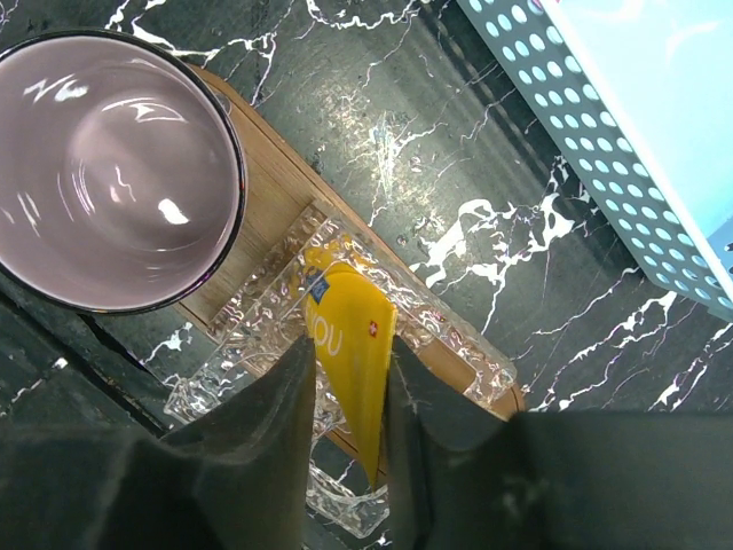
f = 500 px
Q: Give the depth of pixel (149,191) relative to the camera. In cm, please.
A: 23 cm
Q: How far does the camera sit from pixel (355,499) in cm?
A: 21 cm
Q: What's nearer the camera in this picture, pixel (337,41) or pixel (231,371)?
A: pixel (231,371)
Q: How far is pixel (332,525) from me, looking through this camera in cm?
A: 33 cm
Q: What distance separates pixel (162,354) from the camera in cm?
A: 28 cm
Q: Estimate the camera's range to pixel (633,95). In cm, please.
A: 29 cm
